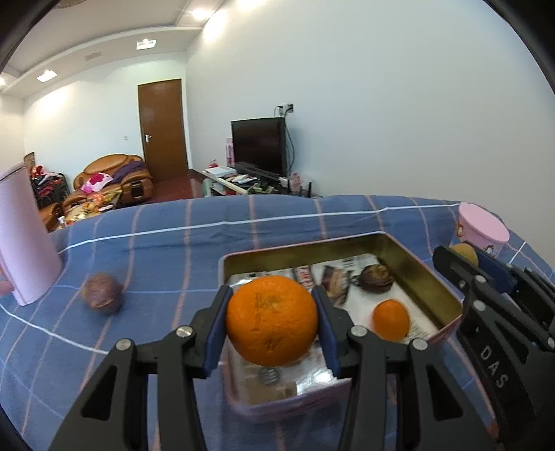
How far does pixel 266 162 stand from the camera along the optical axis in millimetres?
1623

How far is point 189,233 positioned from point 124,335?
0.155m

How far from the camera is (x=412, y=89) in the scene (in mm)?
669

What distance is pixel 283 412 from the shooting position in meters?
0.095

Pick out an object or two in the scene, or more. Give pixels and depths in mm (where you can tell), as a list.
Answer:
- blue checked cloth (278, 222): 277 mm
- purple fruit (102, 293): 168 mm
- pink tin (447, 328)

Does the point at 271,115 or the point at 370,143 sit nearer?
the point at 370,143

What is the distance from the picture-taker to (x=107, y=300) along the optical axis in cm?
17.0

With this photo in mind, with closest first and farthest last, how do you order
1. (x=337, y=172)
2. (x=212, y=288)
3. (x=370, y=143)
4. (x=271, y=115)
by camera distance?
1. (x=212, y=288)
2. (x=370, y=143)
3. (x=337, y=172)
4. (x=271, y=115)

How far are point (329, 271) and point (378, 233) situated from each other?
0.313 feet

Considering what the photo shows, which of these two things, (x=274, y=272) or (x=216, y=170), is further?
(x=216, y=170)

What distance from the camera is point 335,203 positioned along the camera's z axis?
0.291m

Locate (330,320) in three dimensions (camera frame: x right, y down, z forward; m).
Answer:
(0.025, 0.036, 0.084)

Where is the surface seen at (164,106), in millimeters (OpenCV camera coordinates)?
(-2076, -2552, 3182)

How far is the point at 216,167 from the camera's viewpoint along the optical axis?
2.179m

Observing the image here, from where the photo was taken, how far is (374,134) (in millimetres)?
962

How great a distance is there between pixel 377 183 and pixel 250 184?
971 mm

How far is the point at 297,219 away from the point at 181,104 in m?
4.452

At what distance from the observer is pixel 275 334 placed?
81 millimetres
